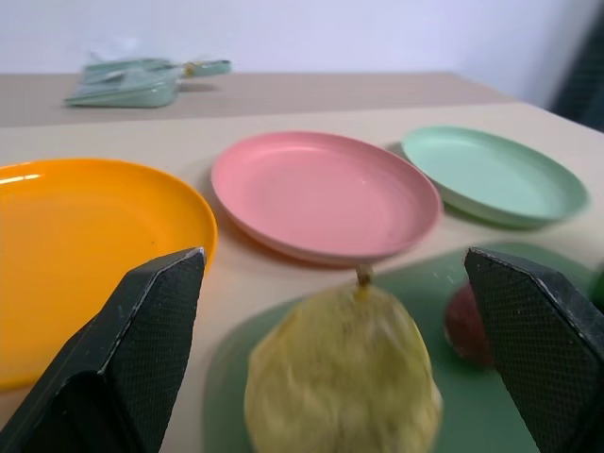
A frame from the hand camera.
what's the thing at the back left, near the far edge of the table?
a pale green plastic bag or packet
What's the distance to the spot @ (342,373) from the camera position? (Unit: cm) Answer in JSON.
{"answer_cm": 11.3}
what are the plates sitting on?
They're on a light beige tabletop.
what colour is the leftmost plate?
orange-yellow
